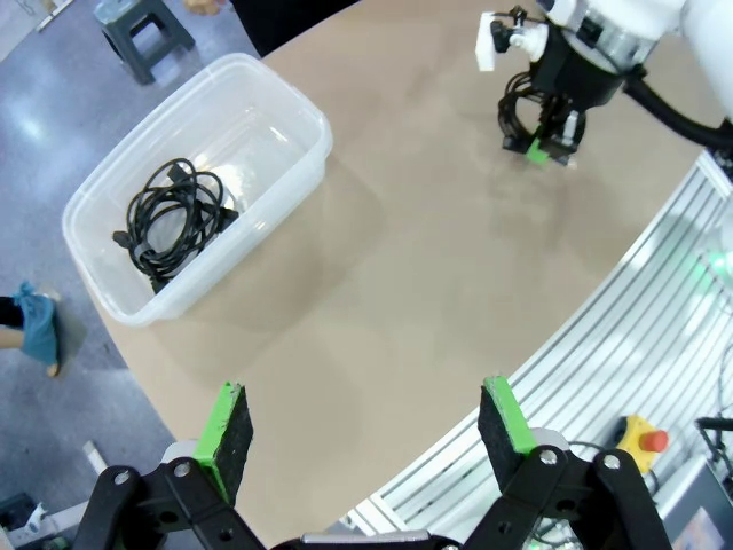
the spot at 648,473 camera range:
0.574 m.
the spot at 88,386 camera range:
1.403 m.
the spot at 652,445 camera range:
0.501 m.
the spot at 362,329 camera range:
0.507 m.
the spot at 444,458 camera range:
0.609 m.
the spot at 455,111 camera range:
0.559 m.
